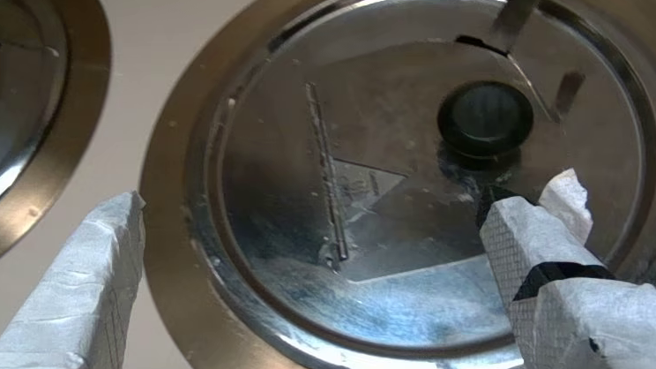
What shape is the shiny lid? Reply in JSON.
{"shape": "round"}
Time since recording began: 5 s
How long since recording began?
5 seconds
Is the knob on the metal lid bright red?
No, the knob on the lid is black.
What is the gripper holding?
The gripper doesn't appear to be holding anything; its taped fingers are apart over the metal lid.
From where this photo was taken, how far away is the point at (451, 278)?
25.7 centimeters
